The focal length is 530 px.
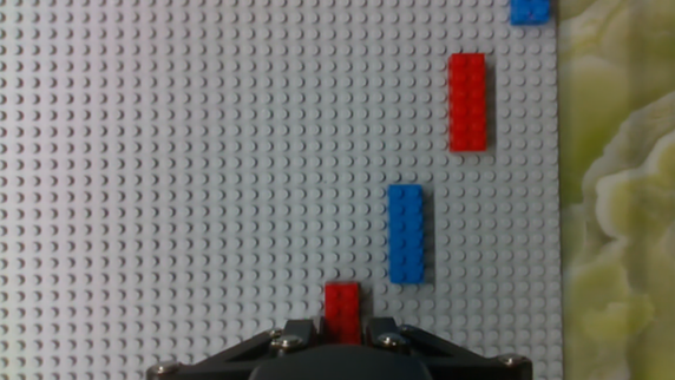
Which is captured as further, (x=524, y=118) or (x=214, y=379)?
(x=524, y=118)

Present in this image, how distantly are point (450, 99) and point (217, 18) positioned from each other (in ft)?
0.394

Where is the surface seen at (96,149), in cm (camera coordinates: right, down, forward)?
(-11.5, -2.0, 25.9)

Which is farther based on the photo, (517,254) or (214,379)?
(517,254)

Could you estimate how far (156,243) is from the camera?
0.260 metres

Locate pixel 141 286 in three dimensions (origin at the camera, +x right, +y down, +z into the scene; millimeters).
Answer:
(-94, 46, 260)

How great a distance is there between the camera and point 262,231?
0.262 meters

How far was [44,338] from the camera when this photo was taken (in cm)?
26.0

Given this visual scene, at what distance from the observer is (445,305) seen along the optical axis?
263mm

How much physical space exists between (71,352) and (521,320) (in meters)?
0.218

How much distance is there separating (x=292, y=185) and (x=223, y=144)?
39 mm

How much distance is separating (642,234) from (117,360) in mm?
266

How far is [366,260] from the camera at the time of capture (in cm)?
26.2

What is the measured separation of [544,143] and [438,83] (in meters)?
0.061

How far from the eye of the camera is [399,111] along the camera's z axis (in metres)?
0.264

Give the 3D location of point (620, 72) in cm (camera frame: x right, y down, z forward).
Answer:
(14.4, -6.0, 26.8)

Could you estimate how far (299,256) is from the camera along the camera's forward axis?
26.2 centimetres

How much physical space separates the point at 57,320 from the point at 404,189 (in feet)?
0.581

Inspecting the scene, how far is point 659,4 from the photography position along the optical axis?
0.879 ft

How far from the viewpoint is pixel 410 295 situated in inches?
10.38
